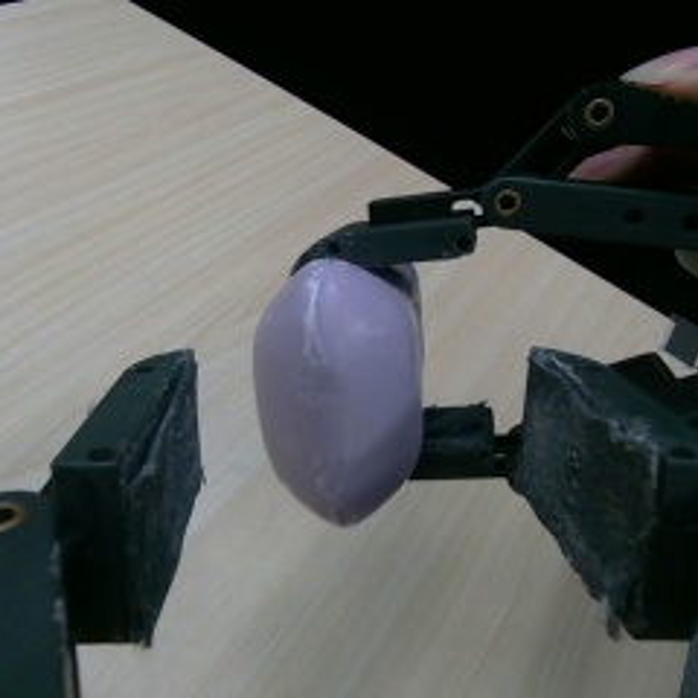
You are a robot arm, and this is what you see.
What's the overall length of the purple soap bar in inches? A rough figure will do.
2 in.

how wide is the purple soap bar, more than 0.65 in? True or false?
True.

